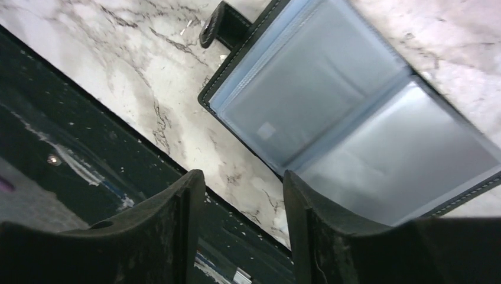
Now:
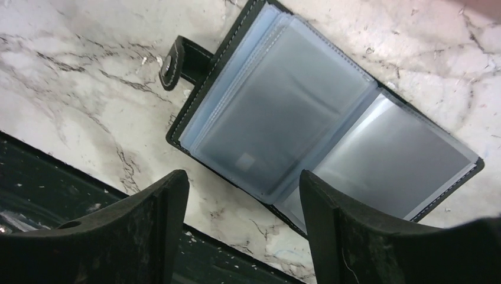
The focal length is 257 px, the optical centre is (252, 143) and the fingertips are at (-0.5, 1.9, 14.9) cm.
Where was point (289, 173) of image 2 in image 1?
[307, 148]
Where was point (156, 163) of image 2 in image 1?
[186, 121]
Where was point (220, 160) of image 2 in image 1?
[243, 126]
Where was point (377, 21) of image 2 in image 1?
[423, 5]
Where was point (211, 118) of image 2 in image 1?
[241, 84]
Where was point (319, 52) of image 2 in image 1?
[356, 32]
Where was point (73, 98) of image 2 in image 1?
[124, 51]
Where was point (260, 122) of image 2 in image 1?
[286, 94]
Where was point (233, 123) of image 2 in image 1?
[260, 92]
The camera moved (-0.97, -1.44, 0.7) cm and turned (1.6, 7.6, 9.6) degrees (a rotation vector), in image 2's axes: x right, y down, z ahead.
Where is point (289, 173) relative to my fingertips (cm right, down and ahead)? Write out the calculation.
In image 1: (307, 148)
Lens distortion: small
With the camera's turn undone = (307, 148) rotated by (-1.6, -7.6, -9.6) degrees = (273, 149)
Shift in y = 149 − 173 = -24 px
Pixels from centre = 149 − 143 = 6 px
Depth = (focal length × move down − pixels from centre × move ahead) ÷ shift = (257 × (-1.44) − 6 × 0.7) ÷ (-24) = (-370.08 − 4.2) ÷ (-24) = -374.28 ÷ (-24) = 15.6 cm
Right of the camera = (x − centre x) × depth ÷ focal length = (289 − 252) × 15.6 ÷ 257 = 2.2 cm
Down from the camera = (y − centre y) × depth ÷ focal length = (173 − 143) × 15.6 ÷ 257 = 1.8 cm
From the fingertips = (right, down, depth) − fingertips = (2.2, 1.8, 15.6) − (-0.5, 1.9, 14.9) = (2.7, -0.1, 0.7) cm
Between the fingers? maybe
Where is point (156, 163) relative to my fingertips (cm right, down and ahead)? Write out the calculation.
In image 1: (186, 121)
Lens distortion: small
With the camera's turn undone = (186, 121) rotated by (-1.6, -7.6, -9.6) degrees = (146, 142)
Shift in y = 142 − 163 = -21 px
Pixels from centre = 142 − 143 = -1 px
Depth = (focal length × move down − pixels from centre × move ahead) ÷ shift = (257 × (-1.44) − (-1) × 0.7) ÷ (-21) = (-370.08 − (-0.7)) ÷ (-21) = -369.38 ÷ (-21) = 17.6 cm
Right of the camera = (x − centre x) × depth ÷ focal length = (156 − 252) × 17.6 ÷ 257 = -6.6 cm
Down from the camera = (y − centre y) × depth ÷ focal length = (163 − 143) × 17.6 ÷ 257 = 1.4 cm
From the fingertips = (right, down, depth) − fingertips = (-6.6, 1.4, 17.6) − (-0.5, 1.9, 14.9) = (-6.1, -0.5, 2.7) cm
Between the fingers? no
